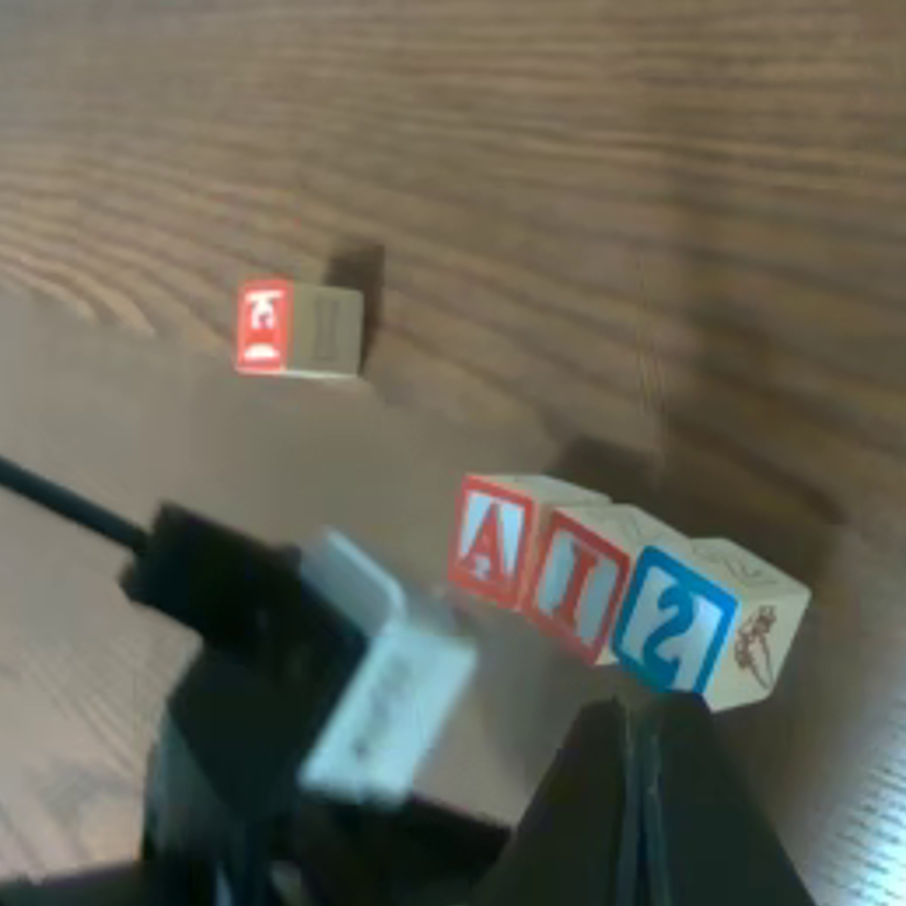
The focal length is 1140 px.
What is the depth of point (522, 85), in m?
0.349
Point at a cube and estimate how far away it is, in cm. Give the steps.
Location: (711, 613)
Edge pixels: (630, 590), (790, 651)
Apparent size = √((790 − 630)² + (651 − 590)²) = 171 px
Real size ≈ 4.1 cm
Distance from the camera = focal length × real size ÷ apparent size = 1140 × 4.1 ÷ 171 = 27.3 cm
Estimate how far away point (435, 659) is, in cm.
21.9
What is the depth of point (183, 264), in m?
0.478
